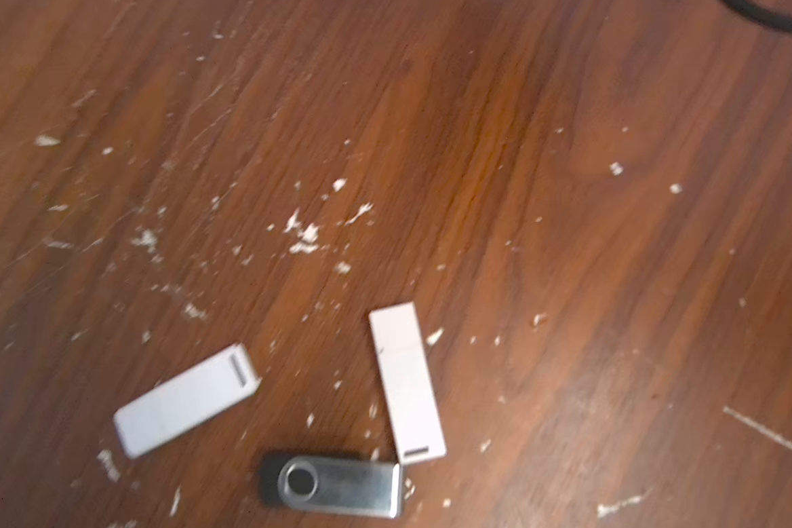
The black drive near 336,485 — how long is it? about 56 millimetres
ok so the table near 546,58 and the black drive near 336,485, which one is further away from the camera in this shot the table
